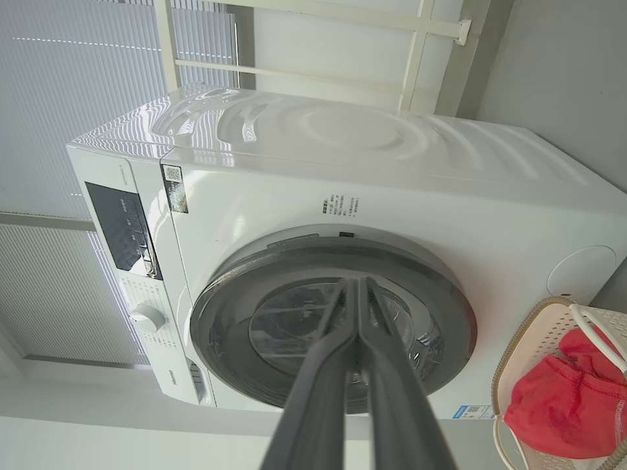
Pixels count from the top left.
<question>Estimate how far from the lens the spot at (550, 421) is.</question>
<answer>43.3 cm</answer>
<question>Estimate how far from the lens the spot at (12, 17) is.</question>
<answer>124.8 cm</answer>
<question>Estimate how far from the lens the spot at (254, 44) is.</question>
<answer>124.4 cm</answer>
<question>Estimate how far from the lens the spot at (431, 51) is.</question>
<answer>117.8 cm</answer>
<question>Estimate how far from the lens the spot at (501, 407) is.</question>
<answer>54.2 cm</answer>
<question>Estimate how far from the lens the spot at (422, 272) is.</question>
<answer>42.1 cm</answer>
